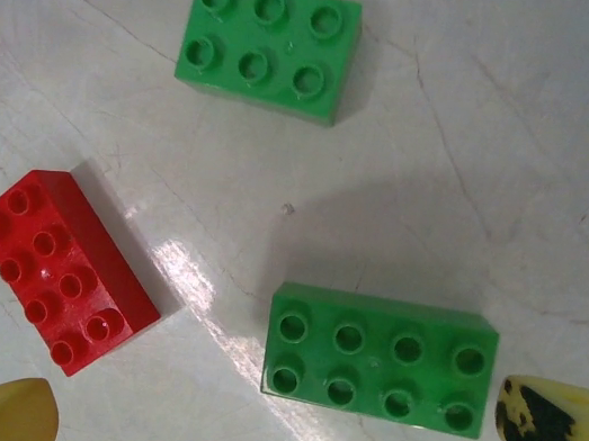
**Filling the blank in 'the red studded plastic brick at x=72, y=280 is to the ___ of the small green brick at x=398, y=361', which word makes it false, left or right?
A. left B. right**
B

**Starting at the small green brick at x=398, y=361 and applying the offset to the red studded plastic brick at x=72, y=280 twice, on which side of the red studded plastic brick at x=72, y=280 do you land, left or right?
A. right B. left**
B

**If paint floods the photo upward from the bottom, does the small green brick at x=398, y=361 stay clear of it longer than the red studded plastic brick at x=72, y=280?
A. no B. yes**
A

